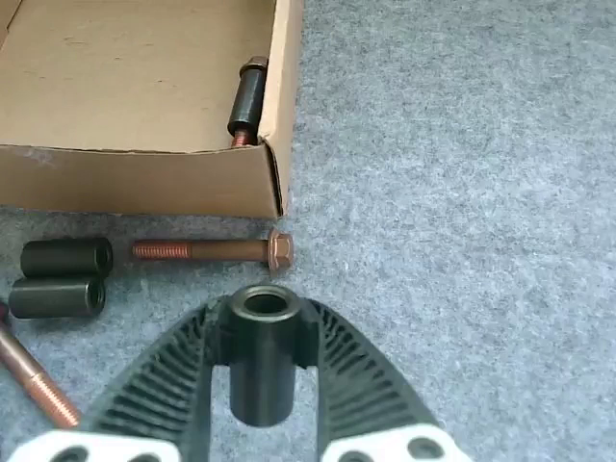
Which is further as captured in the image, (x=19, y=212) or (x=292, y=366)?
(x=19, y=212)

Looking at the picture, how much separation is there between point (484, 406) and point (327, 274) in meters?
0.09

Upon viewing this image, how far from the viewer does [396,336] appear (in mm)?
190

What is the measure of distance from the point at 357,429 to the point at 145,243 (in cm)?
15.3

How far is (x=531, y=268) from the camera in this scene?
20.0 centimetres

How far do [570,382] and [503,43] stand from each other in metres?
0.19

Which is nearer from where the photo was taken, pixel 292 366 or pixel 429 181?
pixel 292 366

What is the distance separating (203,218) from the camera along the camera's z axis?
219 mm

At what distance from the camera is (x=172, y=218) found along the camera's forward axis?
0.22 m

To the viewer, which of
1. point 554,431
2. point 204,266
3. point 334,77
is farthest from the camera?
point 334,77

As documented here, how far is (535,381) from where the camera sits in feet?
0.59

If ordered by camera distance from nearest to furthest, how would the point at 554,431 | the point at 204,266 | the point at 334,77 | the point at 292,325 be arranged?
the point at 292,325 → the point at 554,431 → the point at 204,266 → the point at 334,77

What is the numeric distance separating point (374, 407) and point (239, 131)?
15.9 centimetres

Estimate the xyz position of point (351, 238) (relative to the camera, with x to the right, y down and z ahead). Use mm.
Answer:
(18, 4, 210)

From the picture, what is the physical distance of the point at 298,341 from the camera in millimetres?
115

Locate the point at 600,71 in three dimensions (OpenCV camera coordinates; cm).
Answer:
(15.8, -8.8, 24.2)

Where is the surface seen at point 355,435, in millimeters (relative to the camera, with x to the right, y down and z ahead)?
(7, 37, 80)

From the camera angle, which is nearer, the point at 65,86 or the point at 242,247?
the point at 242,247

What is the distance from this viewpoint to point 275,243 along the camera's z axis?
0.19 meters

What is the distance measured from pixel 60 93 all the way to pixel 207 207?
0.13 meters

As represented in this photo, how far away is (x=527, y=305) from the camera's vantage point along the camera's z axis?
19.3 centimetres

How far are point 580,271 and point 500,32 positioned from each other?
0.15 metres

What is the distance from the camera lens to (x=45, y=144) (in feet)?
0.79
